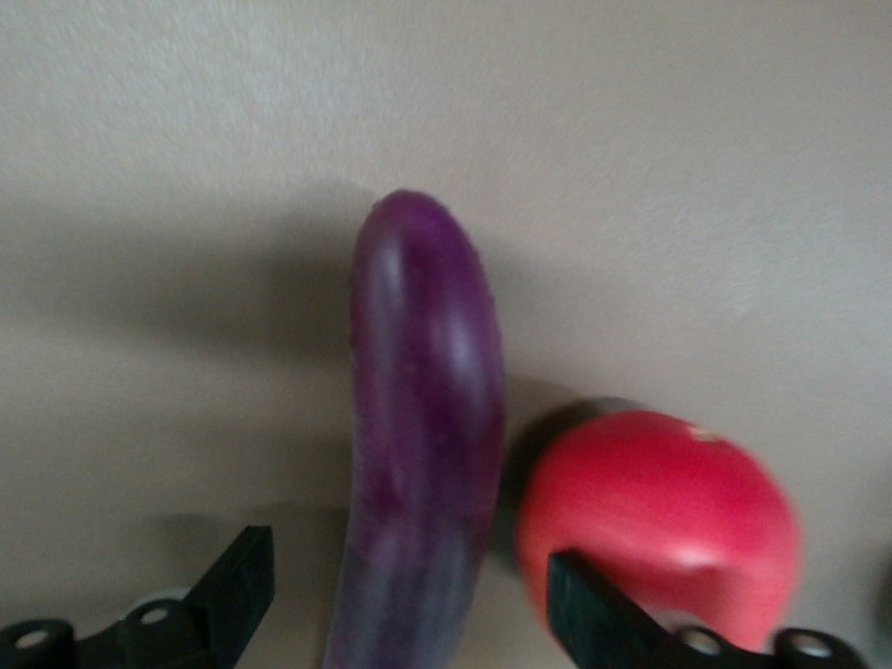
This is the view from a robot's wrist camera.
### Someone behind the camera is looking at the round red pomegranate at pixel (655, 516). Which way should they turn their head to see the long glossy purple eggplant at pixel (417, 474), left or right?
left

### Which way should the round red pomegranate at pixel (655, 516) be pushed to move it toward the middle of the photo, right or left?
left

